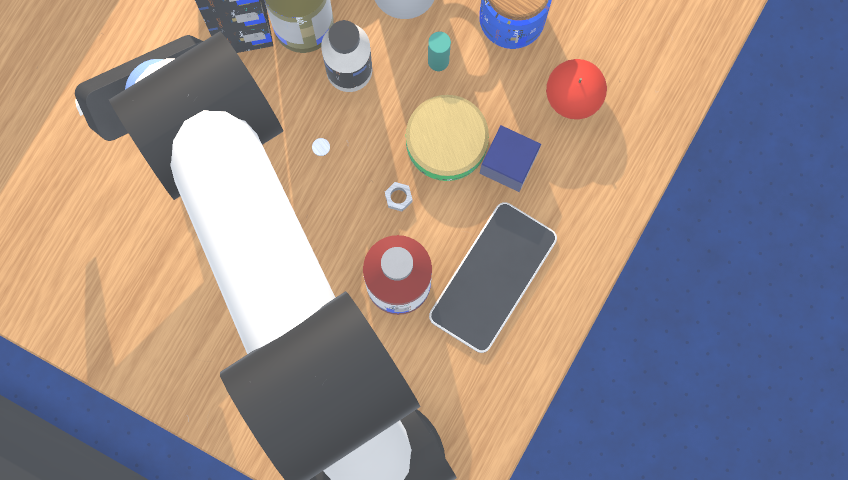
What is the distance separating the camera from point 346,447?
1031 mm

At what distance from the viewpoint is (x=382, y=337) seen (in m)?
1.467

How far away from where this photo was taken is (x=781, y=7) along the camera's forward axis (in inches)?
87.92

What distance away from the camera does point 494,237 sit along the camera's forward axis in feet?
4.843

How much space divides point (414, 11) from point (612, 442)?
871 mm

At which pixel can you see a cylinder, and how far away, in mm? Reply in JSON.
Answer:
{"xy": [439, 51], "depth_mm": 1447}

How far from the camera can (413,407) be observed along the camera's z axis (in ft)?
3.427

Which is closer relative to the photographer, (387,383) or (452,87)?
(387,383)

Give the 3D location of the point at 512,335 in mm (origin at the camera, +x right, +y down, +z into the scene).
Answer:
(90, 98, 1468)

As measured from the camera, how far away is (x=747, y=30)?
152.2cm

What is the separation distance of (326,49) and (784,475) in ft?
3.545

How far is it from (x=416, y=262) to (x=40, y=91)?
1.496 ft

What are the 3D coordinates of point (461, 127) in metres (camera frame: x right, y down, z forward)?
(0.038, -0.115, 1.467)

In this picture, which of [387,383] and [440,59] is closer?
[387,383]

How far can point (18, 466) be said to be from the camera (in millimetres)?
1517

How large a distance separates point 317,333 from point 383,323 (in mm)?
450

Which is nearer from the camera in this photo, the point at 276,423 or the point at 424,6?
the point at 276,423

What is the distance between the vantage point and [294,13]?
1385 mm
